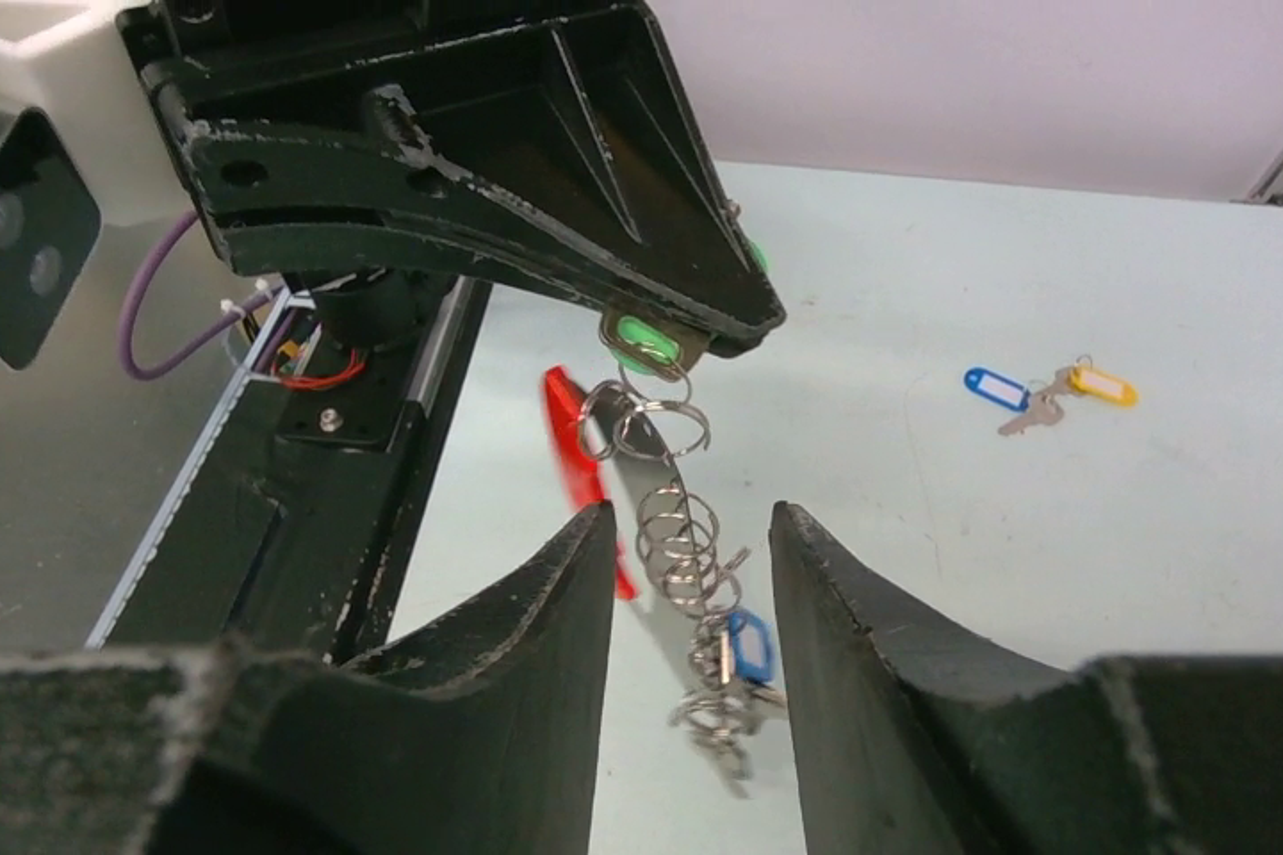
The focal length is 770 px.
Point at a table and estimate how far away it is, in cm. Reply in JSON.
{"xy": [1039, 626], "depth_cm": 43.3}
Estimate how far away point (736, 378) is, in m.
0.532
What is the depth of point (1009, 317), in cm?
58.0
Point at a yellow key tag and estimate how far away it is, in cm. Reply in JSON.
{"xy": [1102, 383], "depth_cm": 53.9}
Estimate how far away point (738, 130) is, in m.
0.734
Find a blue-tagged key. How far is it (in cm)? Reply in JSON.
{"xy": [995, 387], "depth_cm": 53.5}
